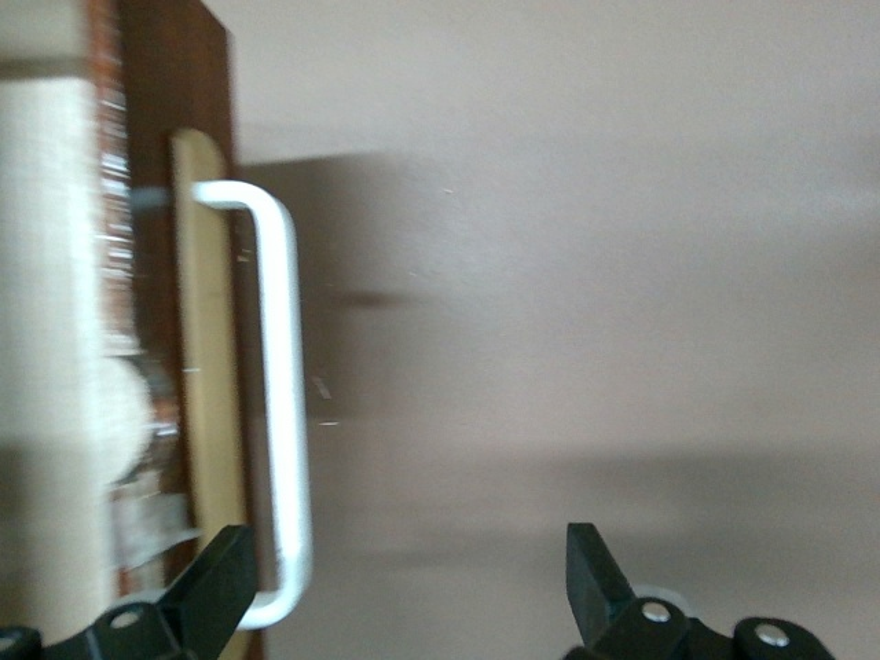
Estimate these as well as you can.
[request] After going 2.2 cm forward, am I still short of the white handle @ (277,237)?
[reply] Yes
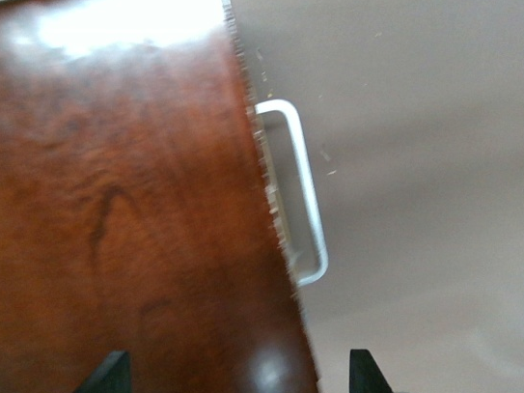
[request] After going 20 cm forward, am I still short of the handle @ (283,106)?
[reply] Yes
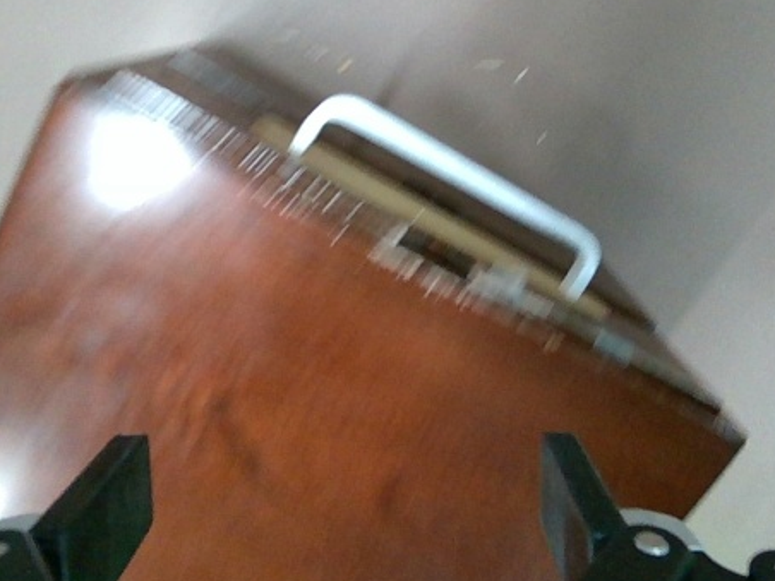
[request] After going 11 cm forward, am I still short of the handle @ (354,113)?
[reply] Yes
